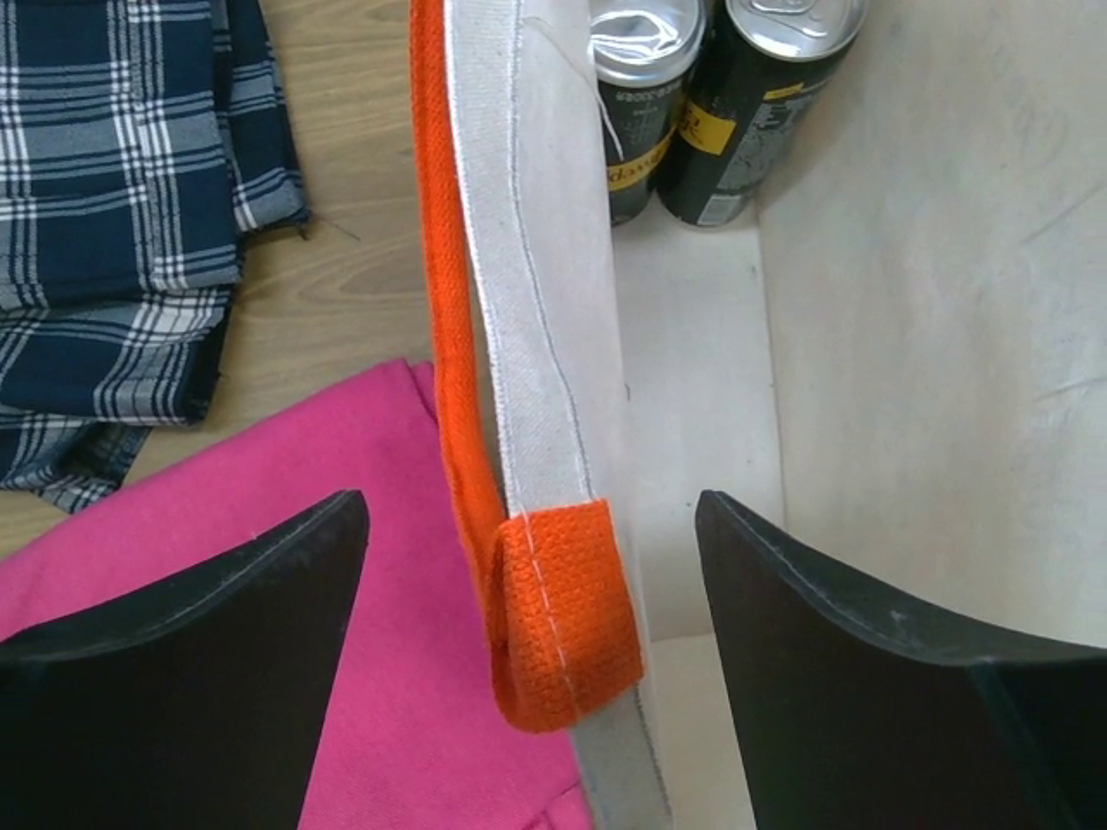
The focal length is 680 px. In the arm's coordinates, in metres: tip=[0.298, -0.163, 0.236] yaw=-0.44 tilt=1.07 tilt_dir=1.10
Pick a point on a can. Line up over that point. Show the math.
Can: at (770, 56)
Spot straight below the gripper: (529, 508)
Gap right in the picture ≈ 0.090 m
Gap up in the picture ≈ 0.173 m
Picture right, in the arm's axes = (cos(yaw), sin(yaw)) = (cos(-0.44), sin(-0.44)) = (0.905, -0.426)
Picture up, in the arm's axes = (-sin(yaw), cos(yaw)) = (0.426, 0.905)
Move = gap right · picture right + gap up · picture up = 0.090 · (0.905, -0.426) + 0.173 · (0.426, 0.905) = (0.155, 0.118) m
New position = tip + move = (0.298, -0.163) + (0.155, 0.118) = (0.453, -0.045) m
Distance to move = √(0.155² + 0.118²) = 0.195 m
Lined up to begin with (within 0.02 m)? 0.195 ≥ 0.02, so no
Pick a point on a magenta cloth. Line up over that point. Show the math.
Magenta cloth: at (421, 753)
Spot straight below the gripper: (529, 508)
Gap right in the picture ≈ -0.050 m
Gap up in the picture ≈ -0.103 m
Picture right, in the arm's axes = (cos(yaw), sin(yaw)) = (cos(-0.44), sin(-0.44)) = (0.905, -0.426)
Picture up, in the arm's axes = (-sin(yaw), cos(yaw)) = (0.426, 0.905)
Move = gap right · picture right + gap up · picture up = -0.050 · (0.905, -0.426) + (-0.103) · (0.426, 0.905) = (-0.089, -0.072) m
New position = tip + move = (0.298, -0.163) + (-0.089, -0.072) = (0.209, -0.235) m
Distance to move = √((-0.089)² + (-0.072)²) = 0.114 m
Lined up to begin with (within 0.02 m)? 0.114 ≥ 0.02, so no
